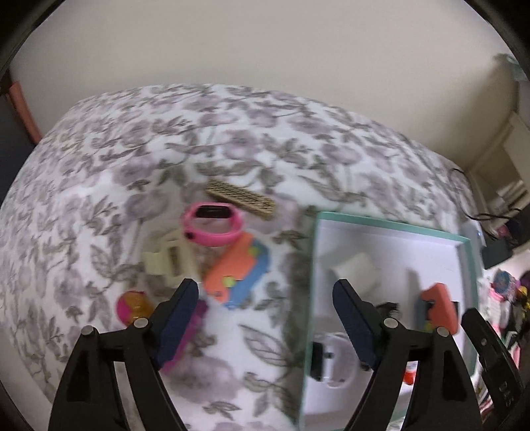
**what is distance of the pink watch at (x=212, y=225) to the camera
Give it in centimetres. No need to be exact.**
The pink watch at (x=212, y=225) sits about 22 centimetres away.

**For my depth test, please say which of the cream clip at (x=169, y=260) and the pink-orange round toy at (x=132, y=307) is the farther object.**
The cream clip, I'd say.

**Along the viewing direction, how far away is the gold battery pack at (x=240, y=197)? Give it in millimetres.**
Approximately 225 millimetres.

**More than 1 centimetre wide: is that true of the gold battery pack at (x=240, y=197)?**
Yes.

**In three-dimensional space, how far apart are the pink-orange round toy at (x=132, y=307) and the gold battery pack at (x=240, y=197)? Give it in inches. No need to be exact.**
I'd say 6 inches.

